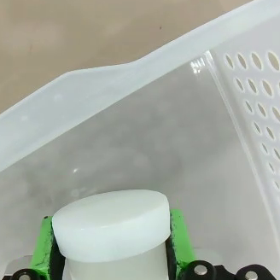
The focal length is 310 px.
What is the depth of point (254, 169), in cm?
16.2
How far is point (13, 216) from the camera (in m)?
0.17
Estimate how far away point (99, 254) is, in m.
0.12
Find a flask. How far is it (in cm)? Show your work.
Position in the image: (110, 217)
Edge pixels: (69, 273), (166, 263)
Span in pixels = √((166 - 69)² + (273 - 263)²) = 98 px
Actual span ≈ 4.3 cm
Distance = focal length · actual span / span in pixels = 310 · 4.3 / 98 = 13.6 cm
